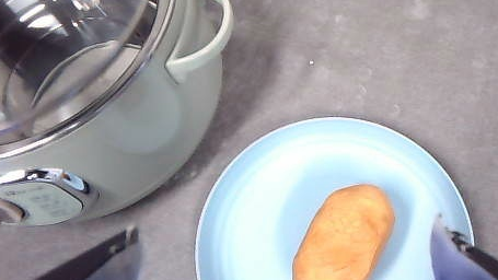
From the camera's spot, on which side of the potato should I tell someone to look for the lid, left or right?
Left.

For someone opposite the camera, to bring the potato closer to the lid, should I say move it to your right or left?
Right.

